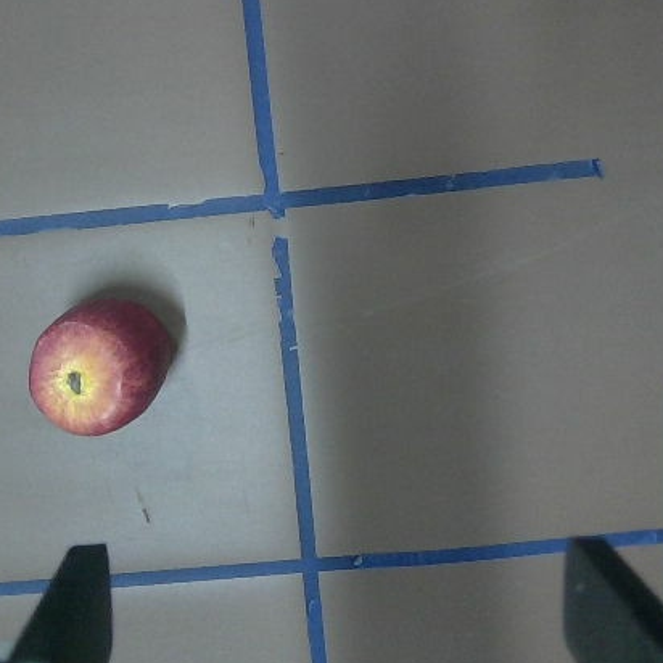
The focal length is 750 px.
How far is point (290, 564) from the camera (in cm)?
48.9
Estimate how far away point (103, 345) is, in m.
0.399
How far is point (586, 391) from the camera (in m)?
0.461
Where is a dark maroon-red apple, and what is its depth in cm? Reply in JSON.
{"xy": [100, 362], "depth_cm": 39.9}
